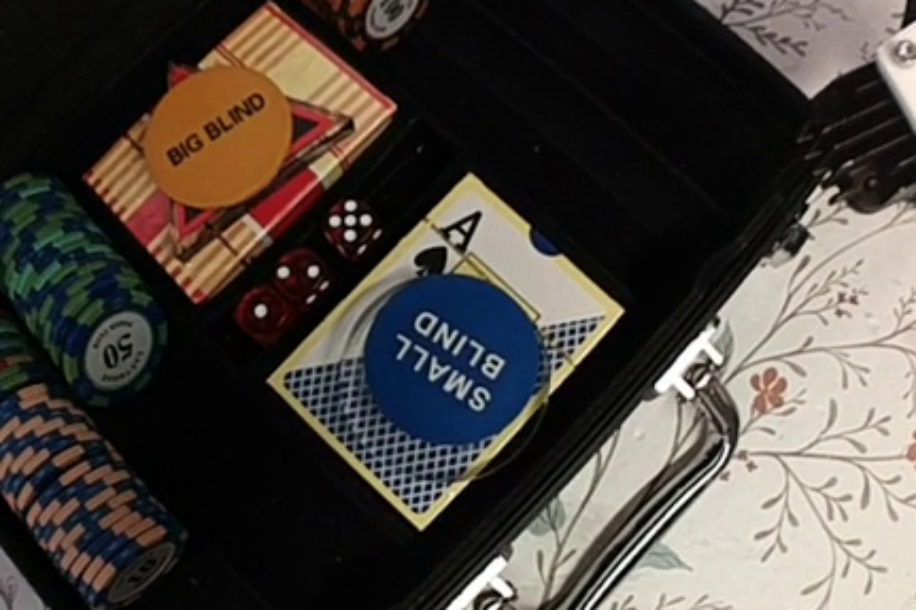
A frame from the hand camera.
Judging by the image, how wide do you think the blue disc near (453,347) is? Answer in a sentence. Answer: The estimated width of the blue disc near (453,347) is 1.9 in.
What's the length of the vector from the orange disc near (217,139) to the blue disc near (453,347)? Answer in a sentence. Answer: The straight-line distance between the orange disc near (217,139) and the blue disc near (453,347) is 3.8 in.
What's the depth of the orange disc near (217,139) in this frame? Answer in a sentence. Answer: Seen from the camera, the orange disc near (217,139) lies at a depth of 8.3 in.
